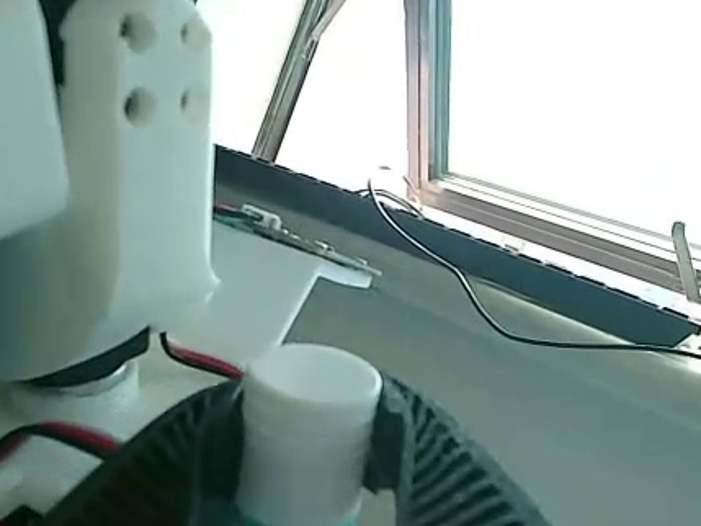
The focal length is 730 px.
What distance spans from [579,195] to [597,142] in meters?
0.070

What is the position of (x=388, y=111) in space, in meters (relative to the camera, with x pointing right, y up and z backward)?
(0.052, 0.210, -1.022)

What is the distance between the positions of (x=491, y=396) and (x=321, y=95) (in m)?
0.555

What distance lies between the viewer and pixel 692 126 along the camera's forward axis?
832 millimetres

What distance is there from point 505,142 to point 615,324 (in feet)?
1.999

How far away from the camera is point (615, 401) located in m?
0.424

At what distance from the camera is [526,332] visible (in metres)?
0.436

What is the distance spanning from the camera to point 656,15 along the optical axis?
82.5cm

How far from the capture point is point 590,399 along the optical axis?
1.428ft

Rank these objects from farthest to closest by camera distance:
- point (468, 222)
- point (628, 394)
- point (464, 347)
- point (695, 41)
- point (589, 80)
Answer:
point (468, 222)
point (589, 80)
point (695, 41)
point (464, 347)
point (628, 394)

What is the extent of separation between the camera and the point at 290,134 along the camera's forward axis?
2.988 ft

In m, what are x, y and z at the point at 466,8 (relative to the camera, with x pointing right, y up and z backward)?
(0.155, 0.339, -0.983)

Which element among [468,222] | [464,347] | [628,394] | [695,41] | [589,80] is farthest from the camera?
[468,222]

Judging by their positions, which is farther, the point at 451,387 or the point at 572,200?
the point at 572,200

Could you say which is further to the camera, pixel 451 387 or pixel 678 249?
pixel 678 249

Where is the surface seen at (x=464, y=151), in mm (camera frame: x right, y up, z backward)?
(161, 158, -1040)

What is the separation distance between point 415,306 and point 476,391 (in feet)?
0.231

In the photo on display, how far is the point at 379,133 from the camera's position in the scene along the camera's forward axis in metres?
1.023

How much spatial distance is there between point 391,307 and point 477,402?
0.092 m

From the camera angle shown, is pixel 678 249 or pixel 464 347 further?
pixel 678 249

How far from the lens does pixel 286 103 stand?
894mm

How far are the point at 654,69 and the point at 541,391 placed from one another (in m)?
0.540

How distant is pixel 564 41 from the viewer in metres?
0.906
